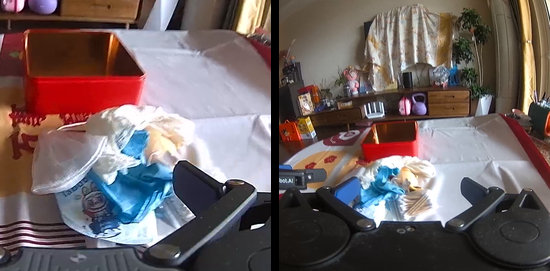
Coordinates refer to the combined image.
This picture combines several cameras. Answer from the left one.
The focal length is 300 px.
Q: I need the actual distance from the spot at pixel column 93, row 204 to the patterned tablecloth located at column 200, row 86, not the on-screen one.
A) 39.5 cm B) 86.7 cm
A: A) 39.5 cm
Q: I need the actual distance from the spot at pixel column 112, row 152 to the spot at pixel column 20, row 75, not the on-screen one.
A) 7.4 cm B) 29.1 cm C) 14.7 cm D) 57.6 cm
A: B) 29.1 cm
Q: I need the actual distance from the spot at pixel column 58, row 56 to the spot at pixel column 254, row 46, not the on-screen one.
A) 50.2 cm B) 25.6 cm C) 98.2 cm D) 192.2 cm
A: A) 50.2 cm
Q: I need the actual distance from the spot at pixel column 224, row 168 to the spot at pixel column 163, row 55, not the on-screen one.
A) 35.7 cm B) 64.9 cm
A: A) 35.7 cm
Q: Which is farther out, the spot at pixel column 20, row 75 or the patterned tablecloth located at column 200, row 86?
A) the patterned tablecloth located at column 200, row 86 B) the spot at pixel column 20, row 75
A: A) the patterned tablecloth located at column 200, row 86
